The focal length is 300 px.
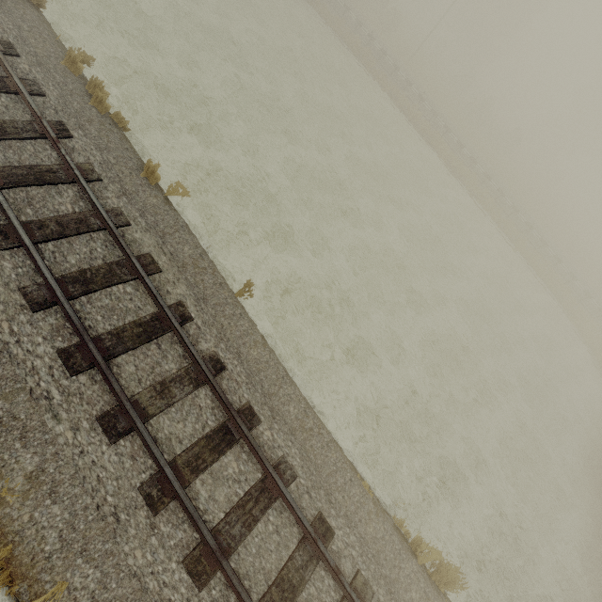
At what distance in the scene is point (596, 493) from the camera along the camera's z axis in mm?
14367

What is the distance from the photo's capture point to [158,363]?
6254 mm

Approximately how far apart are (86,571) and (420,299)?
1455 centimetres

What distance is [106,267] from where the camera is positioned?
654cm

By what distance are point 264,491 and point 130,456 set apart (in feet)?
8.75

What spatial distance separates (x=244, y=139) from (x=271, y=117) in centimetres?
339

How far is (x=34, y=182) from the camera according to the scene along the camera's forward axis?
657cm

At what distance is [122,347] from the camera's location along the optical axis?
599cm

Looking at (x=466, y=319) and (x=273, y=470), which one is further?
(x=466, y=319)

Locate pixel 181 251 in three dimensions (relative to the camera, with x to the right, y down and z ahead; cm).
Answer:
(-316, -130, 793)

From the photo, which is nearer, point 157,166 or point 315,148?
point 157,166

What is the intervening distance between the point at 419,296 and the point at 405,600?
11.4m

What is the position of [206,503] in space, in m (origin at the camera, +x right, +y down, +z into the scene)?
(-1.75, 3.75, 5.57)

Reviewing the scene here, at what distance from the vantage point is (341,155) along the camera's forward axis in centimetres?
1789

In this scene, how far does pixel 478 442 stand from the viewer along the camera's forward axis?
474 inches

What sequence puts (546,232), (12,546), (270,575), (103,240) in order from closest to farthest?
(12,546) < (270,575) < (103,240) < (546,232)

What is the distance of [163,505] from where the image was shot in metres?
5.19

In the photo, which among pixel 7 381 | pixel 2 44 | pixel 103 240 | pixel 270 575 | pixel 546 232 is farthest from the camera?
pixel 546 232

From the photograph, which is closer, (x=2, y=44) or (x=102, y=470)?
(x=102, y=470)

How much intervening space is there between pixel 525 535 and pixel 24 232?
17.4 meters

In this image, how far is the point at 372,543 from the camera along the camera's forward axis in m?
6.99
